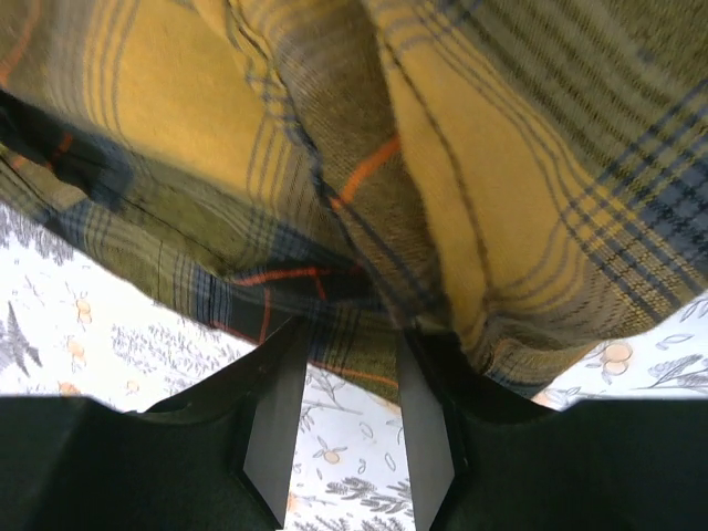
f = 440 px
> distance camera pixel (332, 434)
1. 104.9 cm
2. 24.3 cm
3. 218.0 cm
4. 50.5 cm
2
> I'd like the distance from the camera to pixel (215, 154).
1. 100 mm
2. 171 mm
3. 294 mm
1
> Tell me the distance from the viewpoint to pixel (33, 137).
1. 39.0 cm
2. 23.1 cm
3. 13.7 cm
3
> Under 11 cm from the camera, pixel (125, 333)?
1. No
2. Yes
1
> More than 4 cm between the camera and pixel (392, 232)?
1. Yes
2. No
1
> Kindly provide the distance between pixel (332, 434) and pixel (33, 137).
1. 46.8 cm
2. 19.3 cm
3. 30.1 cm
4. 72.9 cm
2
